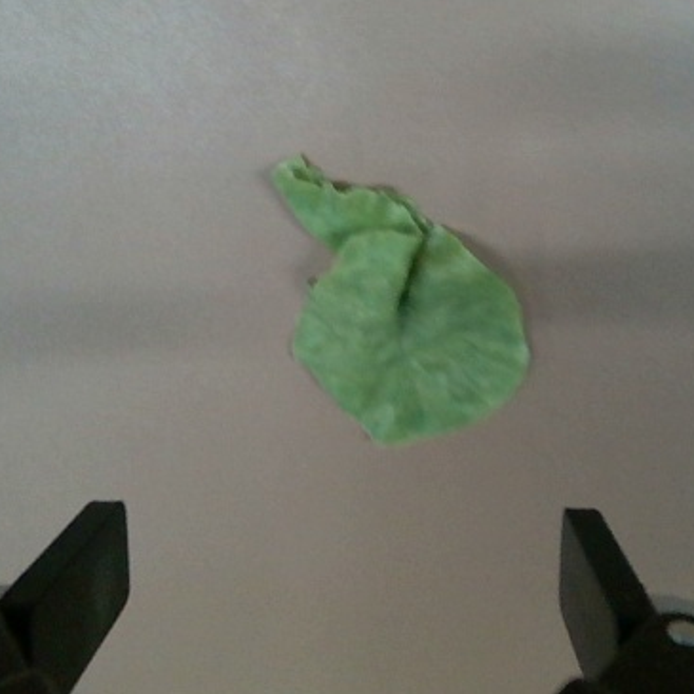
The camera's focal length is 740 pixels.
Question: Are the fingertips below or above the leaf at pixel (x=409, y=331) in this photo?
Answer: below

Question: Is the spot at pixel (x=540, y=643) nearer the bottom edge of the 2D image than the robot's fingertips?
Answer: yes

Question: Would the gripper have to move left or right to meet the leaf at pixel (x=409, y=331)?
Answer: right

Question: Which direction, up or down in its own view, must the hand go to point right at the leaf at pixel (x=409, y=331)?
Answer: up

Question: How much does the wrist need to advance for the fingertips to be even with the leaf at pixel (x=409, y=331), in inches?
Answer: 7.0

